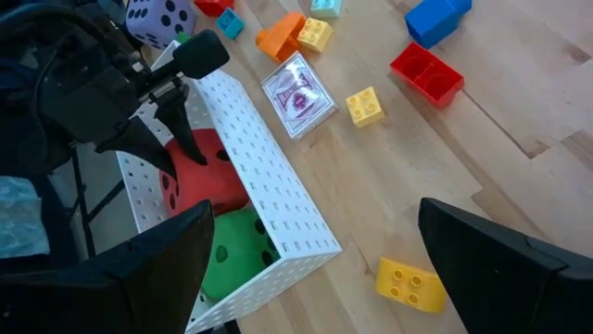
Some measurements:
**Question:** Would a rightward sideways sweep of the gripper, in the camera's view, be the direction that could clip the green block at pixel (244, 253)?
**Answer:** no

**Question:** If I push the red block at pixel (421, 69) from its right side, will it move toward the centre or away from the centre of the photo?
**Answer:** toward the centre

**Question:** To move the yellow block at pixel (406, 284) toward the middle of the image, do I slide it right or left?
**Answer:** left

**Question:** In a top-to-bottom list of what's in the photo, would the yellow block at pixel (406, 284) be placed after the red block at pixel (421, 69)?
**Answer:** yes

**Question:** Seen from the camera, does reaching the blue block at pixel (229, 22) from its left put the hand between the yellow block at pixel (406, 284) and the blue block at pixel (229, 22)?
**Answer:** no

**Question:** If the red block at pixel (421, 69) and the green block at pixel (244, 253) are sorted by x with reverse=True, which ends up last, the red block at pixel (421, 69) or the green block at pixel (244, 253)?
**Answer:** the green block

